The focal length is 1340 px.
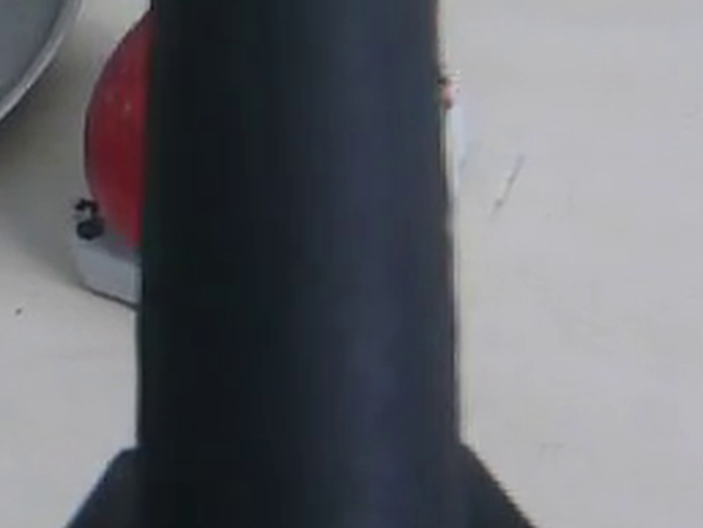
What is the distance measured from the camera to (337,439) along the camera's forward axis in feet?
0.25

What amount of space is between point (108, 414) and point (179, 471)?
272 mm

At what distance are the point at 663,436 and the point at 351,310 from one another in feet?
0.88

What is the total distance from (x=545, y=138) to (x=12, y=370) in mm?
159

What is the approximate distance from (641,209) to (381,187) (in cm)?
29.5

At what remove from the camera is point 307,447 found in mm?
76

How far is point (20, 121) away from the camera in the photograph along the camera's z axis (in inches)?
15.57

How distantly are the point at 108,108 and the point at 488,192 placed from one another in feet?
0.35

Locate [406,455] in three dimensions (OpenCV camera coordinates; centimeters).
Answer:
(0.3, 1.1, 7.9)

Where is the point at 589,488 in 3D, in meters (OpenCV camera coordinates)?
(0.056, 0.052, 0.326)

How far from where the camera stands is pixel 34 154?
389 mm

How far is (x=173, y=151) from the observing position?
81 millimetres

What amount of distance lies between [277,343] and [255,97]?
0.01m

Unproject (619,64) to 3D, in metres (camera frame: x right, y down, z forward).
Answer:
(0.077, -0.058, 0.392)

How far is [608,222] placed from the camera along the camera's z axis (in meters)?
0.36

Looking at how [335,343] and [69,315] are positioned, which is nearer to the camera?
[335,343]

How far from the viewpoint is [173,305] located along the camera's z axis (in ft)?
0.26

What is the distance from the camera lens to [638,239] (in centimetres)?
36.1

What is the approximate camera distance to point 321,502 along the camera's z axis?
76 mm

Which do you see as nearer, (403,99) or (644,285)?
(403,99)
